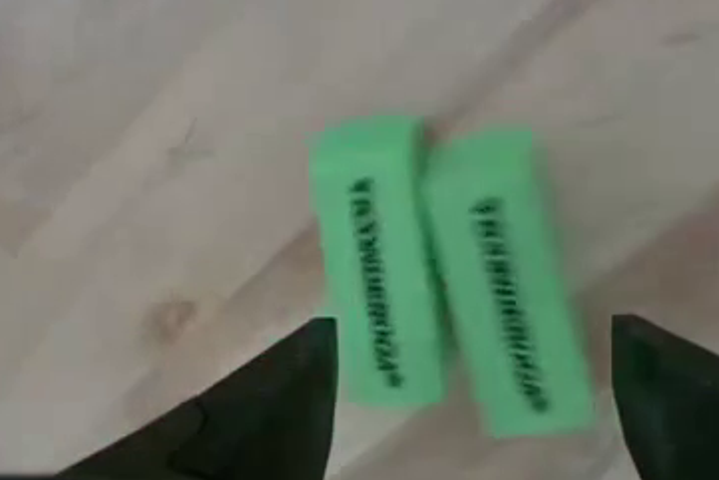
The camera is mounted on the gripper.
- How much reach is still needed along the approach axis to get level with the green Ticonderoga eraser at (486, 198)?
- 0.017m
